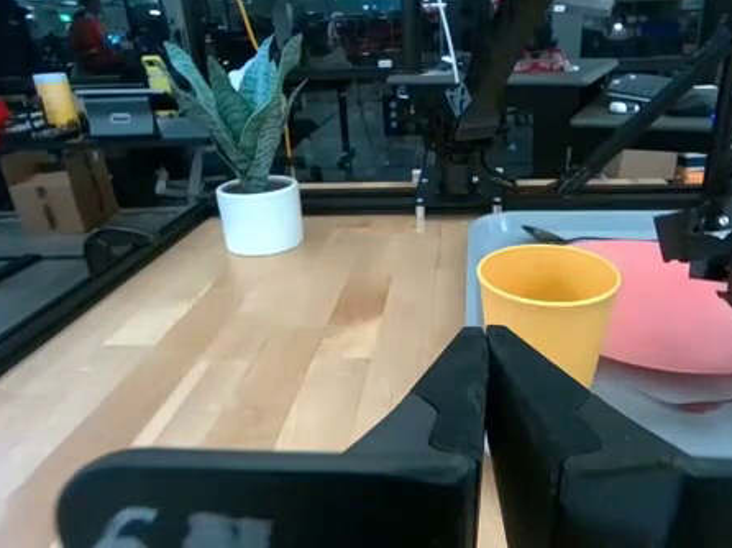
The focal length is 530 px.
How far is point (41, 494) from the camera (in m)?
0.288
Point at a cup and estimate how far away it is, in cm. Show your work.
Location: (549, 312)
Endpoints: (482, 288), (606, 324)
Apparent span = sqrt((606 - 482)**2 + (324 - 288)**2) = 129 px
True span ~ 6.8 cm
Distance = focal length * true span / apparent span = 530 * 6.8 / 129 = 27.9 cm
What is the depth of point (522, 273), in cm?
32.4
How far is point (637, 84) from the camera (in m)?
1.254
